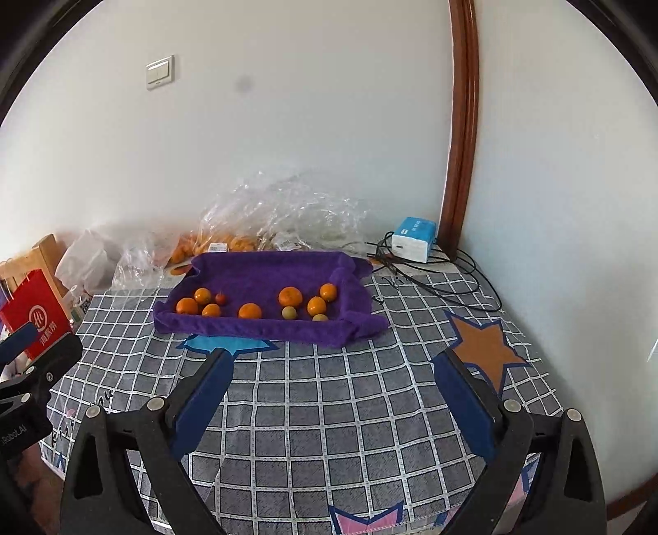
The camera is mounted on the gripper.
Question: Which is farther out, the point at <509, 229> or the purple towel located at <263, 329>?
Answer: The point at <509, 229>.

Question: Depth reading at the point at <226, 320>, in cm? Say it as you would aloud.
Answer: Thirty-seven centimetres.

Question: camera to the point at <175, 143> distance pls
[cm] Say it as you would aloud.
Answer: Fifty centimetres.

Question: Which of the two, the point at <314, 419> or the point at <406, 107>, is further from the camera?
Answer: The point at <406, 107>.

Question: Which has the lower depth value, the point at <336, 436> or the point at <246, 397>?
Answer: The point at <336, 436>.

Question: What distance separates the purple towel located at <263, 329> from the point at <336, 436>, in cm? Say it as you would aloud.
Answer: Nineteen centimetres.

